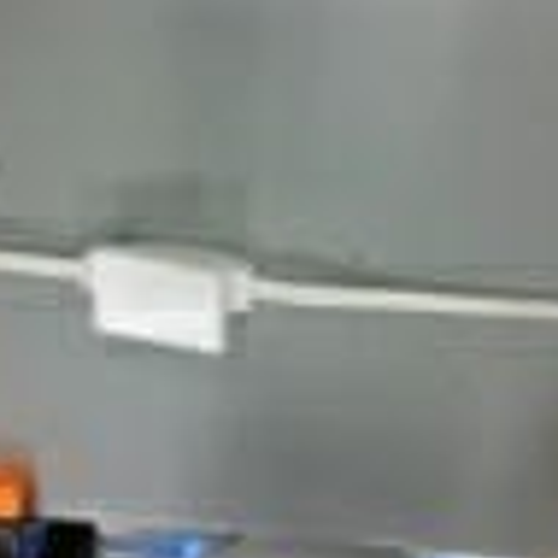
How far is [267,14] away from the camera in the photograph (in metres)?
0.273

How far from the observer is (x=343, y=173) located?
11.57 inches

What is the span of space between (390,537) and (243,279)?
135 millimetres

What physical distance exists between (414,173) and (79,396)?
0.150 meters

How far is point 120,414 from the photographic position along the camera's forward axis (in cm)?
33.9

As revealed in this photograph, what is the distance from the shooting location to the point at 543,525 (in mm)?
356

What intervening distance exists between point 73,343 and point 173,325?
0.054 metres

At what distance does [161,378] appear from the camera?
33.2 centimetres

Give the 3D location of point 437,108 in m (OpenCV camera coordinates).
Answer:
(0.050, -0.054, 0.284)

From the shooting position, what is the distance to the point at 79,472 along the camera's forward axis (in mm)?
351

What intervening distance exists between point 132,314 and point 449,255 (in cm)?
10.9

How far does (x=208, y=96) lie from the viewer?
0.934ft

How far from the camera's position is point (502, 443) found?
340 millimetres

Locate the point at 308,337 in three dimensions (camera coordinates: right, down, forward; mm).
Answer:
(11, 21, 323)

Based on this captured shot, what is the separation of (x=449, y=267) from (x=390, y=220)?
0.027 m

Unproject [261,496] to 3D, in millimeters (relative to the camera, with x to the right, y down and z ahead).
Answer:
(-7, 87, 353)

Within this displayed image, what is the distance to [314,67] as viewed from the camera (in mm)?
279
